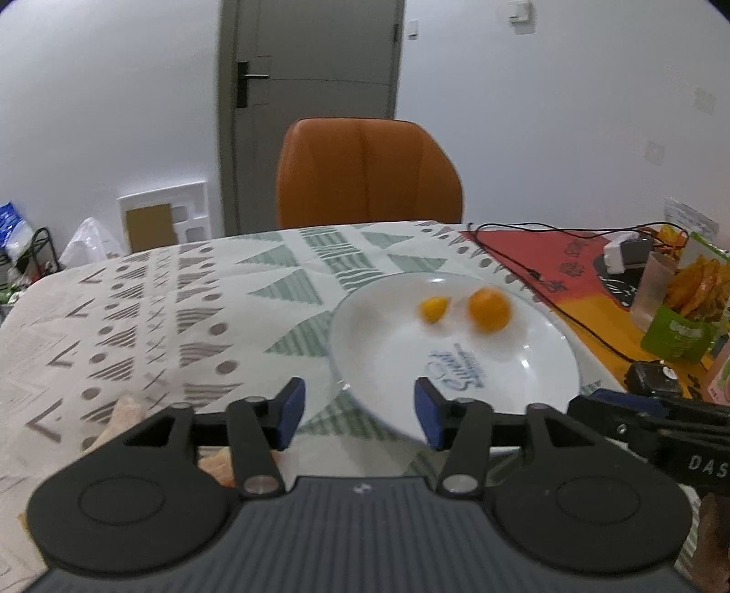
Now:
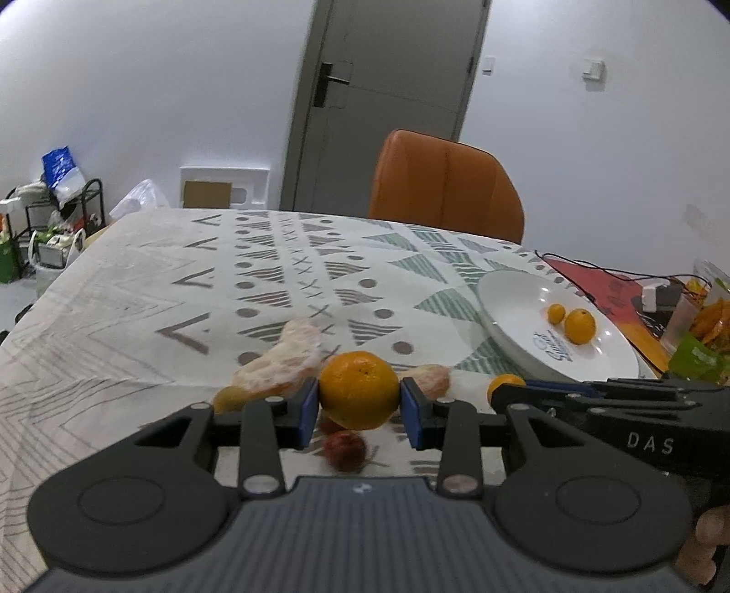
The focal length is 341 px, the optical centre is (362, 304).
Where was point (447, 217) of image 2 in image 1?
[373, 205]
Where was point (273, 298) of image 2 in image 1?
[119, 369]
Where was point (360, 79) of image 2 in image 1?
[280, 70]
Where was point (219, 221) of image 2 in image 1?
[102, 277]
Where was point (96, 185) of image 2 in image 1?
[43, 234]
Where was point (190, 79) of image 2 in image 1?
[110, 109]
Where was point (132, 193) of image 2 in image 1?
[77, 234]
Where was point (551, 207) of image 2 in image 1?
[498, 167]
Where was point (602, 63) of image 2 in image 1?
[528, 3]
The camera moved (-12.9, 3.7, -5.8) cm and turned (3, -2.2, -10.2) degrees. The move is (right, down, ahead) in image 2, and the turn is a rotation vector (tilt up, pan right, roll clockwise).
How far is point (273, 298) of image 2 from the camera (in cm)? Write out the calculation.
In image 1: (119, 369)
Lens distortion: too large to triangulate
Depth ≈ 29.6 cm
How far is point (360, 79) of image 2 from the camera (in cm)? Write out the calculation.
In image 1: (280, 70)
Lens distortion: too large to triangulate
Depth ≈ 137.1 cm
